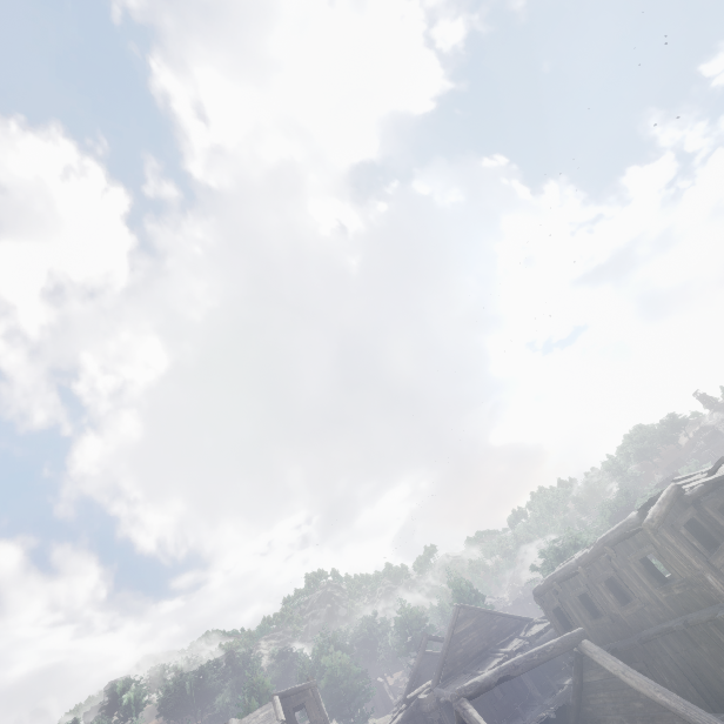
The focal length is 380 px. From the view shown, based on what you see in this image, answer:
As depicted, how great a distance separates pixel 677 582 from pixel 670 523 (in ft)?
5.75

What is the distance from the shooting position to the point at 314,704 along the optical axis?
21896 mm

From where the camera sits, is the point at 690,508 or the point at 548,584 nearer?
the point at 690,508

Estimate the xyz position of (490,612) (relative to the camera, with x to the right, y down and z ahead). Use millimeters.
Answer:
(9043, 17643, 26096)

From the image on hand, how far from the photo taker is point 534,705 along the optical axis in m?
21.3

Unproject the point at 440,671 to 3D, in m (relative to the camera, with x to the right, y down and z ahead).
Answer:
(4.92, 19.47, 23.33)

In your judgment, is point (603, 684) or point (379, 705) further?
point (379, 705)

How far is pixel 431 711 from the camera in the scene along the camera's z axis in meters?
23.2

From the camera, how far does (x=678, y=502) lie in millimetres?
13051

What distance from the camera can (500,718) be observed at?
2175 cm

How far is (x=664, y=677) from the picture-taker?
13.1 meters

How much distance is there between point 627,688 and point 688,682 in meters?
2.82

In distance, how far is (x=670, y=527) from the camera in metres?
12.4

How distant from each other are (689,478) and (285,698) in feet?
79.8

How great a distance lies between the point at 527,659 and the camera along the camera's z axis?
12730 millimetres

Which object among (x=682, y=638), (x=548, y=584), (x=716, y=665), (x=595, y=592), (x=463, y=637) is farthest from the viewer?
(x=463, y=637)

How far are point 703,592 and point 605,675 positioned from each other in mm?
4113

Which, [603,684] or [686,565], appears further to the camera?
[603,684]

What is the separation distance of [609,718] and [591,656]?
2.12 metres

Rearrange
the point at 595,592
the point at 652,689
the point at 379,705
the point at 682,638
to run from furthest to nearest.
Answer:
1. the point at 379,705
2. the point at 595,592
3. the point at 682,638
4. the point at 652,689

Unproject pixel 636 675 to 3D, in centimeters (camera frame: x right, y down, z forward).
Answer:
(821, 938, 1109)

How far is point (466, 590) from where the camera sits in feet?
137

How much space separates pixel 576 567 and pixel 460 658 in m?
13.7
